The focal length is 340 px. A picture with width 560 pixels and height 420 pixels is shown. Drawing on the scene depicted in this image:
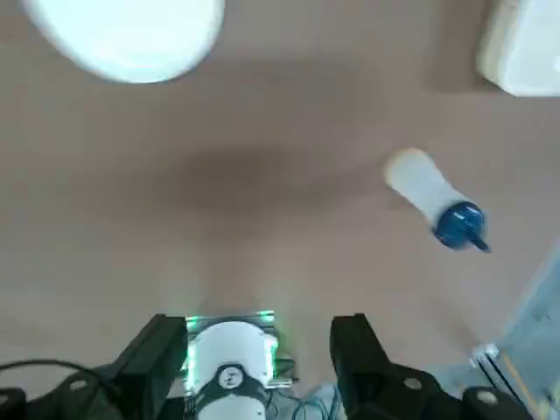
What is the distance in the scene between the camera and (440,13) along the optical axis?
1.357ft

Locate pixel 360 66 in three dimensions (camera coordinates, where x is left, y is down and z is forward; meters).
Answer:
(-0.100, -0.189, 0.434)

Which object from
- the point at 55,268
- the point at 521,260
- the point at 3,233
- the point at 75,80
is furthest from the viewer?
the point at 521,260

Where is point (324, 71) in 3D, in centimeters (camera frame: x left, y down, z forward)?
(-5.3, -18.1, 43.0)

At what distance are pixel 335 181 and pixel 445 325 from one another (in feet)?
1.65

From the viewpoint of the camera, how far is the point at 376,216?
1.874ft

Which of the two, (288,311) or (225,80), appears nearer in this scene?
(225,80)

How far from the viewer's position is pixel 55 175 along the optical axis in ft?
1.48

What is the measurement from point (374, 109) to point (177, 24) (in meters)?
0.27

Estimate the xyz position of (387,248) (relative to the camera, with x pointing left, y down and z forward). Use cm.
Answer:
(-19.0, 6.3, 61.5)

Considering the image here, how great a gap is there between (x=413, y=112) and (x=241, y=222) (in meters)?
0.30

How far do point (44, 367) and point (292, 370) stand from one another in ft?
1.62

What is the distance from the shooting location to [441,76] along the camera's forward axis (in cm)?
45.7

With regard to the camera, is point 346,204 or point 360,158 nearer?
point 360,158

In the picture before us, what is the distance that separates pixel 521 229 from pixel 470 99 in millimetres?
315

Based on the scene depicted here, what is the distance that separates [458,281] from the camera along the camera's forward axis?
2.297 feet

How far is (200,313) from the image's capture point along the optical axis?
63.6 cm

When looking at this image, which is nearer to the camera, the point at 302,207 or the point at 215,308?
the point at 302,207

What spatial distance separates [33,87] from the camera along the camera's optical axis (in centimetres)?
39.1

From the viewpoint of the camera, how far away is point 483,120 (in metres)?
0.50

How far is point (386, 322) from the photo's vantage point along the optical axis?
0.74 metres

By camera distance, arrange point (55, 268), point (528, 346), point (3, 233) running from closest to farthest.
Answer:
point (3, 233)
point (55, 268)
point (528, 346)

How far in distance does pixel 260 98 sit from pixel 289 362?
533 mm
